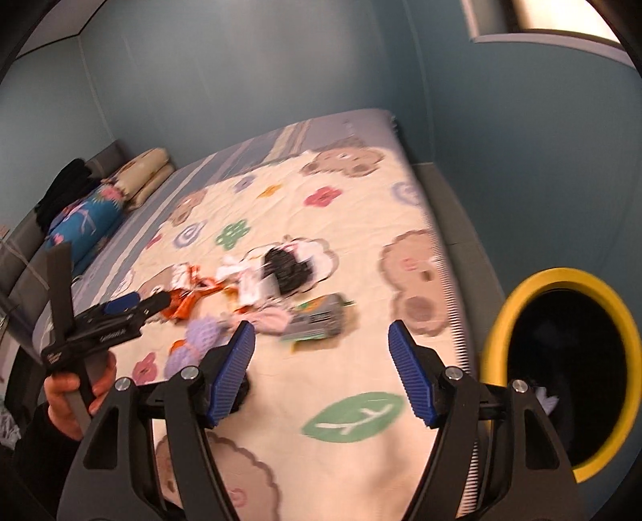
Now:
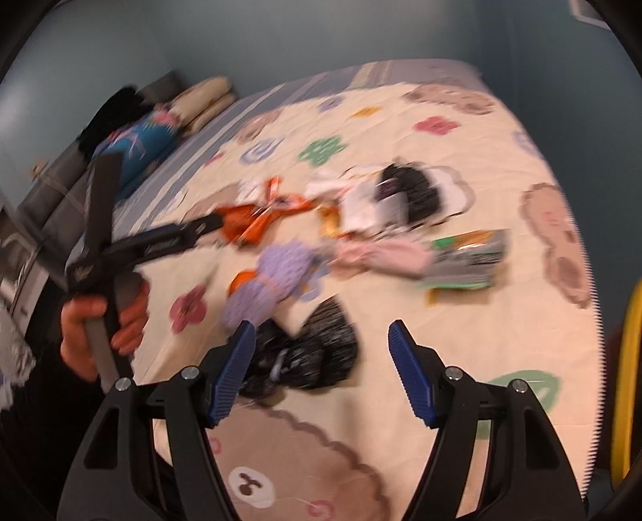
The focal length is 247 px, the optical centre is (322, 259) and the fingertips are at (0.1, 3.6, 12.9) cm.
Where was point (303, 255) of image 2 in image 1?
[213, 327]
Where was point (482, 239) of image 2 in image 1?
[318, 303]
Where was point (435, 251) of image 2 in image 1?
[293, 315]
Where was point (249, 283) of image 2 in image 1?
[179, 349]
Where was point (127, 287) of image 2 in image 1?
[95, 363]
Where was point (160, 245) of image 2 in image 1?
[112, 335]
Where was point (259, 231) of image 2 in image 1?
[186, 310]
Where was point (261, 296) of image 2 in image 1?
[187, 358]
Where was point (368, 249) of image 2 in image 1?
[253, 318]
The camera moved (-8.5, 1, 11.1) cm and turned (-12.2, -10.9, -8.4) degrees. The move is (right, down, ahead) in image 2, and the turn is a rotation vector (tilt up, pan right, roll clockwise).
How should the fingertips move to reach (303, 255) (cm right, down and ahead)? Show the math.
Same point in image 1: (213, 327)
Lens distortion: too large to triangulate
Depth ≈ 27.1 cm
Right of the camera = (x − centre x) × depth / focal length = (303 − 322) × 27.1 / 247 = -2.1 cm
Down from the camera = (y − centre y) × depth / focal length = (255 − 259) × 27.1 / 247 = -0.4 cm
Offset = (right, down, depth) − fingertips = (-2.1, -0.4, 27.1) − (0.1, 3.6, 12.9) = (-2.2, -4.0, 14.2) cm
Would the fingertips close on that exact spot? no
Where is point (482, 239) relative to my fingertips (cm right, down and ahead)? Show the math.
Same point in image 1: (318, 303)
Lens distortion: too large to triangulate
Depth ≈ 17.0 cm
Right of the camera ≈ 13.0 cm
Down from the camera ≈ -1.6 cm
Offset = (right, down, depth) − fingertips = (13.0, -1.6, 17.0) − (0.1, 3.6, 12.9) = (12.9, -5.2, 4.1) cm
Would the fingertips close on that exact spot? no
